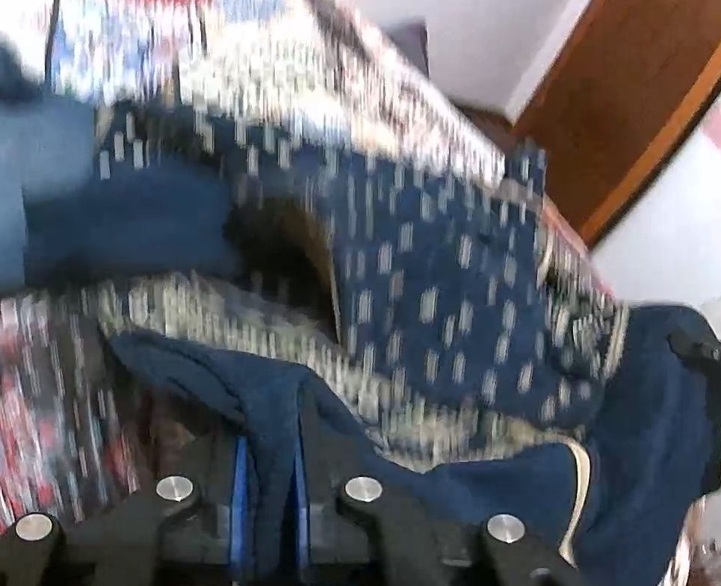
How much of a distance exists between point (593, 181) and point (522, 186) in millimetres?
1827

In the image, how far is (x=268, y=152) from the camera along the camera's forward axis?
31.3 centimetres

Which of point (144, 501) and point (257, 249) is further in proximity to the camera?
point (257, 249)

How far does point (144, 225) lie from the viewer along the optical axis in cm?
27.3

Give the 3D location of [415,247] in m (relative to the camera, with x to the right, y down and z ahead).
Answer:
(0.036, -0.029, 0.296)

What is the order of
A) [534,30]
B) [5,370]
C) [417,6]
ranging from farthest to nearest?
1. [534,30]
2. [417,6]
3. [5,370]

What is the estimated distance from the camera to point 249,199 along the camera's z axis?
0.985 ft

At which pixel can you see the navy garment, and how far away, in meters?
[427,267], 0.293 meters

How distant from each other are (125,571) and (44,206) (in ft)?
0.93

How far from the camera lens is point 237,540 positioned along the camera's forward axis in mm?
66

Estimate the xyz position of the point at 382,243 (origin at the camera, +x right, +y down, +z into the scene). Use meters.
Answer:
(0.015, -0.031, 0.290)

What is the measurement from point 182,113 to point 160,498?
1.005ft

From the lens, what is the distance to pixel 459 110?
2115 mm

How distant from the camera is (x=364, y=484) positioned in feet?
0.26

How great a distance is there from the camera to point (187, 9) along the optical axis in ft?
1.71

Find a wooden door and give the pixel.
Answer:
(666, 50)

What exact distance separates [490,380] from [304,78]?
0.41 meters

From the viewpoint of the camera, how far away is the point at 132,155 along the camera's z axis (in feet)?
1.00

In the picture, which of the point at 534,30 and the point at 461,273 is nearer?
the point at 461,273
